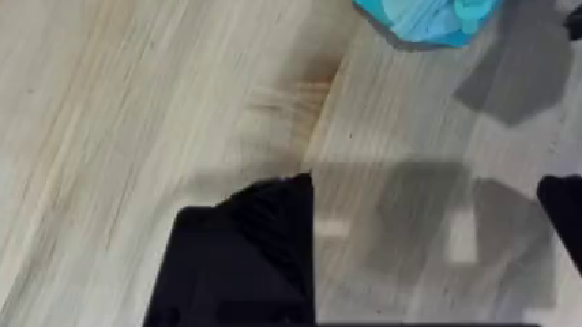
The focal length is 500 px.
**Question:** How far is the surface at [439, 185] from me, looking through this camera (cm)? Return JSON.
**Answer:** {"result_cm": 29.8}

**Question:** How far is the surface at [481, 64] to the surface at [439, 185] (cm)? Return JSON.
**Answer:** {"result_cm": 8.0}

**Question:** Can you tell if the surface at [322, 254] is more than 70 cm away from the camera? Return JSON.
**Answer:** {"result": false}

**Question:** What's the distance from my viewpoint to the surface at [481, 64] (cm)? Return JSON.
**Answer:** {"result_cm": 30.1}

